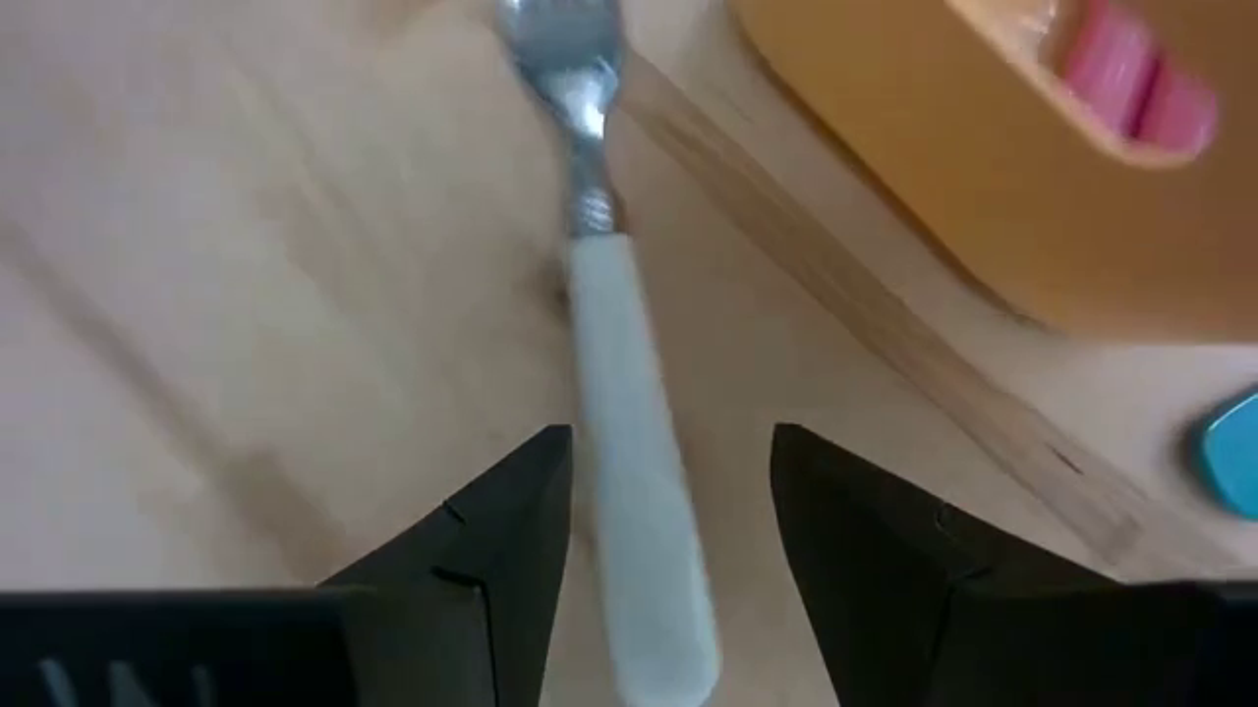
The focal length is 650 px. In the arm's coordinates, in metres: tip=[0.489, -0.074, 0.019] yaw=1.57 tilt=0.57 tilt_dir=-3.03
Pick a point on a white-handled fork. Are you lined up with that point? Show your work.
White-handled fork: pixel (624, 462)
Where the gripper would land: (687, 462)
Gap right in the picture ~ -0.011 m
Gap up in the picture ~ 0.000 m
Picture right, in the arm's axes = (cos(yaw), sin(yaw)) = (cos(1.57), sin(1.57)) = (0.001, 1.000)
Picture up, in the arm's axes = (-sin(yaw), cos(yaw)) = (-1.000, 0.001)
Move = gap right * picture right + gap up * picture up = -0.011 * (0.001, 1.000) + 0.000 * (-1.000, 0.001) = (0.000, -0.011) m
Goal = tip + move = (0.489, -0.074) + (0.000, -0.011) = (0.489, -0.085) m
Length of the move = sqrt(0.000**2 + (-0.011)**2) = 0.011 m
Lined up (within 0.02 m)? 0.011 < 0.02, so yes
